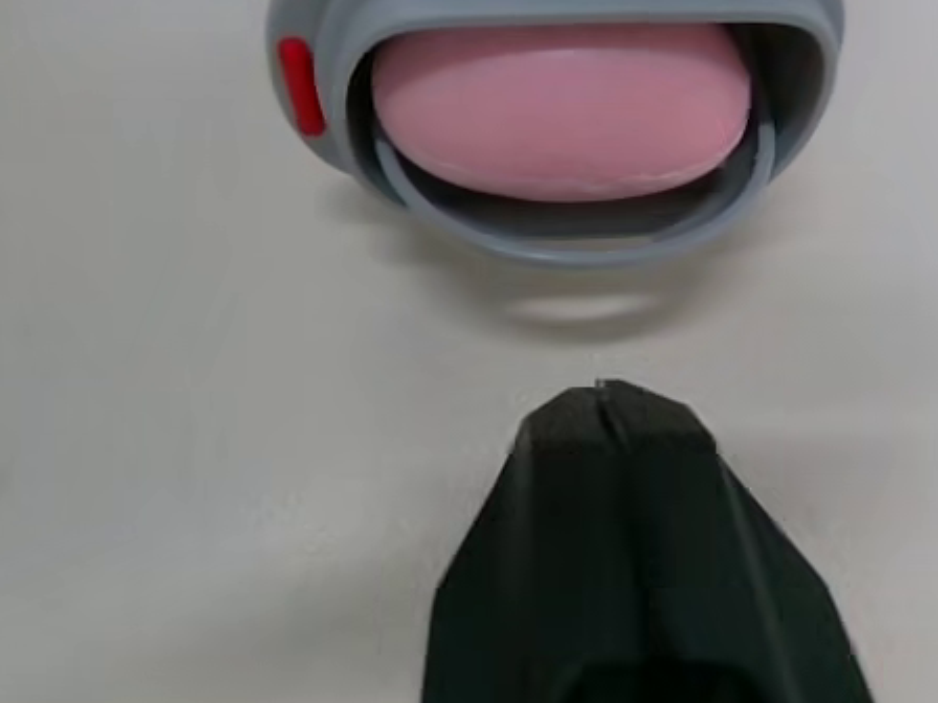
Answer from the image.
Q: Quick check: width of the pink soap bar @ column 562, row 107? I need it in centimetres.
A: ~1.9 centimetres.
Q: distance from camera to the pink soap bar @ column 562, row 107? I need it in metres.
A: ~0.087 metres.
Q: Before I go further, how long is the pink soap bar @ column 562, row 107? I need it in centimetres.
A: ~4.2 centimetres.
